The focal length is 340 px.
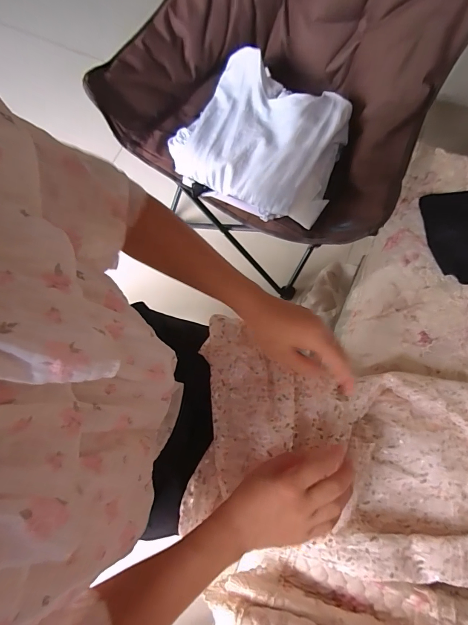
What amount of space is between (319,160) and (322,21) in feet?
0.96

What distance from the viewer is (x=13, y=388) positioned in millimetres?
199

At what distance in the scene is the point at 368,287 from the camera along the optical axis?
23.62 inches

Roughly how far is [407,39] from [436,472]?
678 mm

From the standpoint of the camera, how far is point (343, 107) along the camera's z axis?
62.0cm

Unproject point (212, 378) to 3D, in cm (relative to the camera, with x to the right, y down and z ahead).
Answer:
(-2.8, 8.8, 45.3)

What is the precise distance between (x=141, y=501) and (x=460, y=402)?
0.41 metres

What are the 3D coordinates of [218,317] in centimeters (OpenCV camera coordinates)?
(-2.3, 0.8, 48.4)

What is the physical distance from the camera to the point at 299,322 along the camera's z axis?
36.0cm

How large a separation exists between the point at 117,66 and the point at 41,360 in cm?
64.1

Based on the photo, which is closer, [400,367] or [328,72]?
[400,367]

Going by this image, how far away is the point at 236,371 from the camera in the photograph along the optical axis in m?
0.47

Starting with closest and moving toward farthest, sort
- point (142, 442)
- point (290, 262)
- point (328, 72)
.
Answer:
point (142, 442) < point (328, 72) < point (290, 262)

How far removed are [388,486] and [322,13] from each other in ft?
2.62

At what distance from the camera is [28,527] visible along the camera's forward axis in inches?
6.84

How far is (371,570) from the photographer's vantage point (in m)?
0.39

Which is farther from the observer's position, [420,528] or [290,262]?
[290,262]

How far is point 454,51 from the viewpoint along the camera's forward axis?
1.750ft

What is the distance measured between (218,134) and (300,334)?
17.40 inches

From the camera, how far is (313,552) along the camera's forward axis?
412 millimetres

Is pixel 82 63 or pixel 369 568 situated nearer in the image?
pixel 369 568

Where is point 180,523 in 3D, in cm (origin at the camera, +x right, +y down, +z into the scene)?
(-6.8, 26.8, 42.8)

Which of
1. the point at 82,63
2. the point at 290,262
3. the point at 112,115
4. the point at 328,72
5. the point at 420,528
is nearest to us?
the point at 420,528
